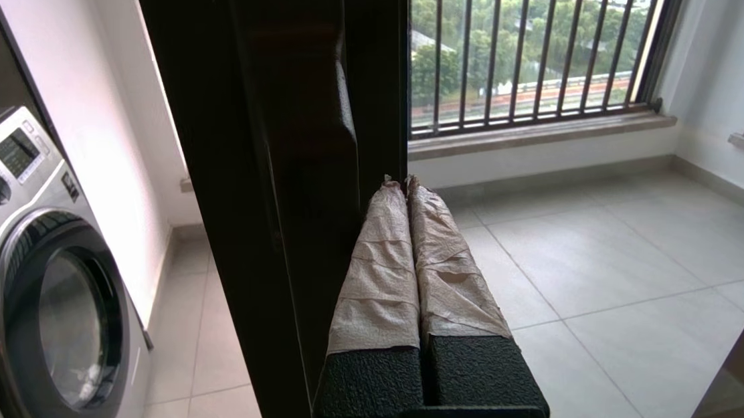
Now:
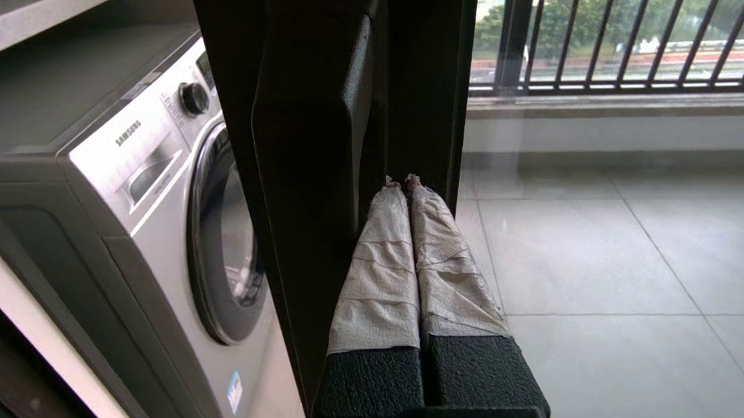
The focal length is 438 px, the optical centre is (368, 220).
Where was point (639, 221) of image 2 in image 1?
[500, 243]
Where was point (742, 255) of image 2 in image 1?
[585, 260]
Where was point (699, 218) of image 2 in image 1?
[548, 233]
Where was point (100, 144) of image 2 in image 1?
out of view
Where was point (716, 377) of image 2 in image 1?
[579, 375]
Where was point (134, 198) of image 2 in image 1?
out of view
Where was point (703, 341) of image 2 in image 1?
[566, 344]
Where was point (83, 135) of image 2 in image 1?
out of view
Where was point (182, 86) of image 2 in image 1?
out of view
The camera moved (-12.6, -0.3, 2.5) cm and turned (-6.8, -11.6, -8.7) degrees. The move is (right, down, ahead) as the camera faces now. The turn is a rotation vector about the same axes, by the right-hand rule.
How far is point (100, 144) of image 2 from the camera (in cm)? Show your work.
Match in image 1: out of view, so can't triangulate
Estimated depth ~ 52.6 cm
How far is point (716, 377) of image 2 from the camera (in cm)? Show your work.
Match in image 1: (579, 375)
Lens distortion: small
Without the rotation = (579, 375) rotated by (6.8, 11.6, 8.7) degrees = (664, 373)
Disparity in x = 664 - 716 = -52 px
Pixels from centre = 664 - 368 = 296 px
Depth = (focal length * move right - pixels from centre * move ahead) / disparity = (438 * (-12.6) - 296 * 2.5) / (-52) = (-5518.8 - 740) / (-52) = -6258.8 / (-52) = 120.4 cm
